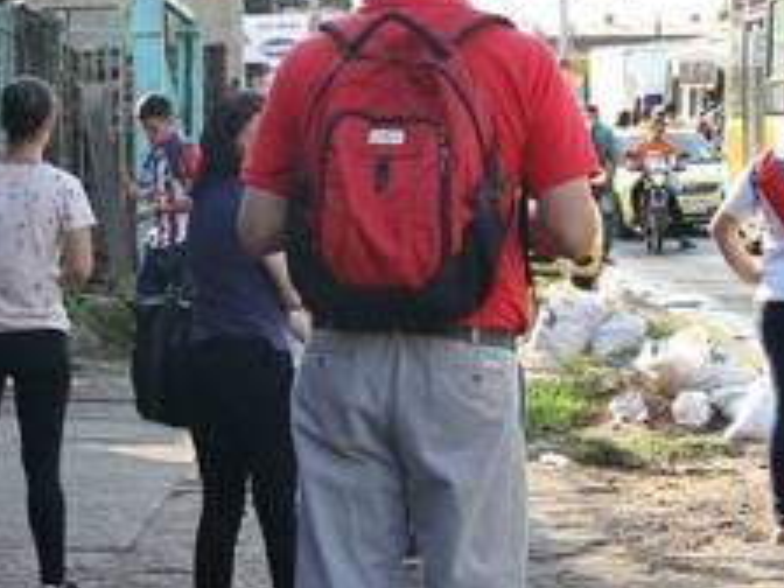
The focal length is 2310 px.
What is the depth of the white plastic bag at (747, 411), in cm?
1118.0
